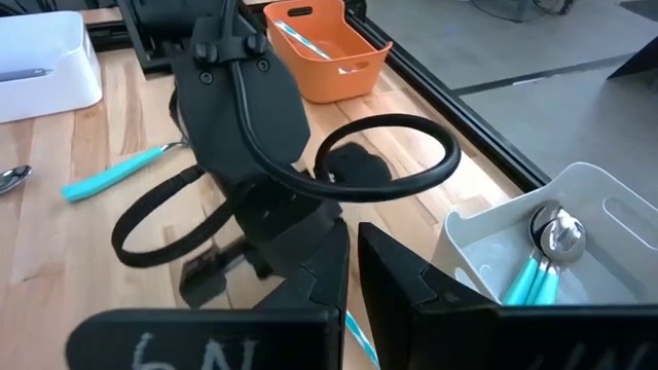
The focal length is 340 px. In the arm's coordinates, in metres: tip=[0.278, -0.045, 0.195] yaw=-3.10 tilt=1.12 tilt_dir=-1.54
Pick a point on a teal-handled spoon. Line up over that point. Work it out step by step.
Teal-handled spoon: at (93, 185)
Going straight down, the gripper lands: below the picture
Error right in the picture ≈ -0.262 m
Error up in the picture ≈ 0.182 m
Picture right, in the arm's axes = (cos(yaw), sin(yaw)) = (cos(-3.10), sin(-3.10)) = (-0.999, -0.042)
Picture up, in the arm's axes = (-sin(yaw), cos(yaw)) = (0.042, -0.999)
Move = error right × picture right + error up × picture up = -0.262 × (-0.999, -0.042) + 0.182 × (0.042, -0.999) = (0.269, -0.171) m
Target = tip + move = (0.278, -0.045) + (0.269, -0.171) = (0.547, -0.216) m
Length of the move = √(0.269² + (-0.171)²) = 0.319 m
Already lined up (within 0.02 m)? 0.319 ≥ 0.02, so no
